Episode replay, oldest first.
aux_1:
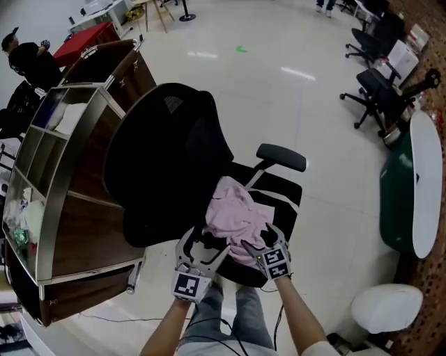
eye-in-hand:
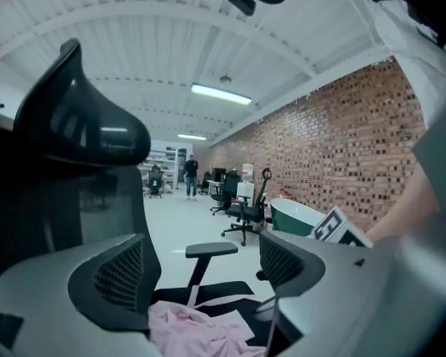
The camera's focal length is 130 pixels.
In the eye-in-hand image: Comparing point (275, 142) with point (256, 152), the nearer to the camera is point (275, 142).
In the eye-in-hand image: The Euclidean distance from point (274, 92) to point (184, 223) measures 3.45 metres.
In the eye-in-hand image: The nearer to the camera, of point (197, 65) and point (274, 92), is point (197, 65).
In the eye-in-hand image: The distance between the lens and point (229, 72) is 1.94 metres.
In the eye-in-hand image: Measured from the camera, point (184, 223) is 2.31 metres away.
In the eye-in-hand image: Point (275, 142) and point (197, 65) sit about 2.15 metres from each other.
